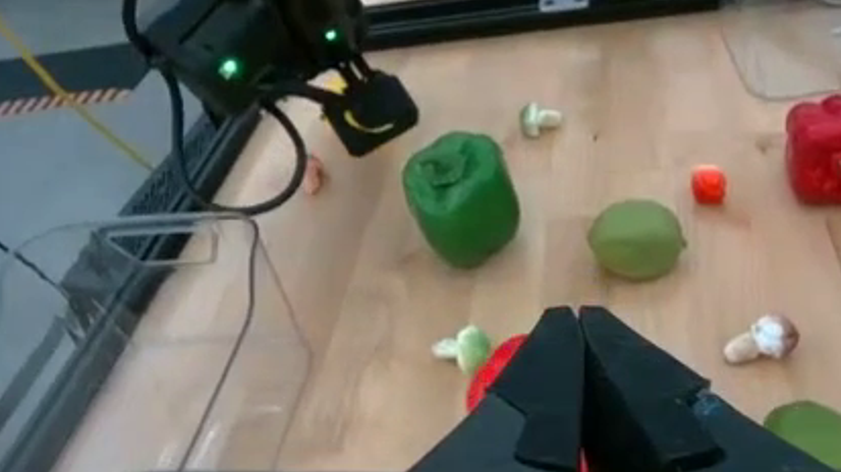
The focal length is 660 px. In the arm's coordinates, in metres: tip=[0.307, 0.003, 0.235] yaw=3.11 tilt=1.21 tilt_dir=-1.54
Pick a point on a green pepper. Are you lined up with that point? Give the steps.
Green pepper: at (463, 196)
Where the gripper would land, going straight down: below the picture
Error right in the picture ≈ -0.073 m
Error up in the picture ≈ 0.263 m
Picture right, in the arm's axes = (cos(yaw), sin(yaw)) = (cos(3.11), sin(3.11)) = (-1.000, 0.032)
Picture up, in the arm's axes = (-sin(yaw), cos(yaw)) = (-0.032, -1.000)
Move = error right × picture right + error up × picture up = -0.073 × (-1.000, 0.032) + 0.263 × (-0.032, -1.000) = (0.065, -0.265) m
New position = tip + move = (0.307, 0.003) + (0.065, -0.265) = (0.372, -0.262) m
Distance to move = √(0.065² + (-0.265)²) = 0.273 m
Lined up (within 0.02 m)? 0.273 ≥ 0.02, so no
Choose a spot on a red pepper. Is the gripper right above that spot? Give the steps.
Red pepper: at (839, 147)
Where the gripper would land, going straight down: below the picture
Error right in the picture ≈ 0.168 m
Error up in the picture ≈ 0.285 m
Picture right, in the arm's axes = (cos(yaw), sin(yaw)) = (cos(3.11), sin(3.11)) = (-1.000, 0.032)
Picture up, in the arm's axes = (-sin(yaw), cos(yaw)) = (-0.032, -1.000)
Move = error right × picture right + error up × picture up = 0.168 × (-1.000, 0.032) + 0.285 × (-0.032, -1.000) = (-0.177, -0.280) m
New position = tip + move = (0.307, 0.003) + (-0.177, -0.280) = (0.130, -0.277) m
Distance to move = √((-0.177)² + (-0.280)²) = 0.331 m
Lined up (within 0.02 m)? 0.331 ≥ 0.02, so no
